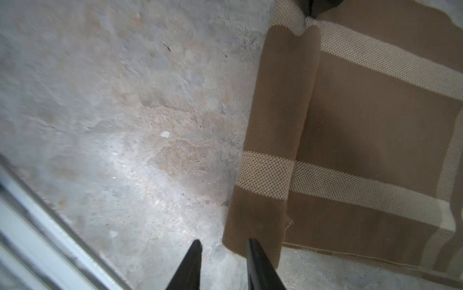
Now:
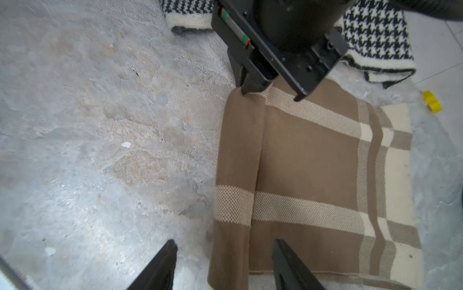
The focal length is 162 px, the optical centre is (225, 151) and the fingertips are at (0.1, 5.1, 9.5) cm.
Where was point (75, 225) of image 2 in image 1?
[129, 213]
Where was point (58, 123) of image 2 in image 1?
[100, 116]
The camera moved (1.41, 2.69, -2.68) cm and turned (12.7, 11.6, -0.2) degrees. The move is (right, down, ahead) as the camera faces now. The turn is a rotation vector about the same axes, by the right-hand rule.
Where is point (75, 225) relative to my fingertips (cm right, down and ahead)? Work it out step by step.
Match in image 1: (129, 213)
Lens distortion: small
Without the rotation = (129, 213) rotated by (-12.7, -11.6, 0.2) degrees = (59, 275)
Parallax in y = 275 - 225 = 50 px
Pixels from centre = 275 - 151 = 124 px
Depth = (focal length * move down - pixels from centre * move ahead) / parallax = (162 * 2.69 - 124 * (-2.68)) / 50 = (435.78 - (-332.32)) / 50 = 768.1 / 50 = 15.4 cm
Right of the camera ~ -14.3 cm
Down from the camera ~ 6.4 cm
Offset = (right, down, depth) - fingertips = (-14.3, 6.4, 15.4) - (0.1, 5.1, 9.5) = (-14.4, 1.3, 5.9) cm
Is that point where the fingertips would close? no
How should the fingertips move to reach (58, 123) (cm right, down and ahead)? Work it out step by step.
Match in image 1: (100, 116)
Lens distortion: small
Without the rotation = (100, 116) rotated by (-12.7, -11.6, 0.2) degrees = (42, 149)
Parallax in y = 149 - 123 = 26 px
Pixels from centre = 149 - 151 = -2 px
Depth = (focal length * move down - pixels from centre * move ahead) / parallax = (162 * 2.69 - (-2) * (-2.68)) / 26 = (435.78 - 5.36) / 26 = 430.42 / 26 = 16.6 cm
Right of the camera ~ -17.1 cm
Down from the camera ~ -2.7 cm
Offset = (right, down, depth) - fingertips = (-17.1, -2.7, 16.6) - (0.1, 5.1, 9.5) = (-17.2, -7.8, 7.1) cm
Is that point where the fingertips would close? no
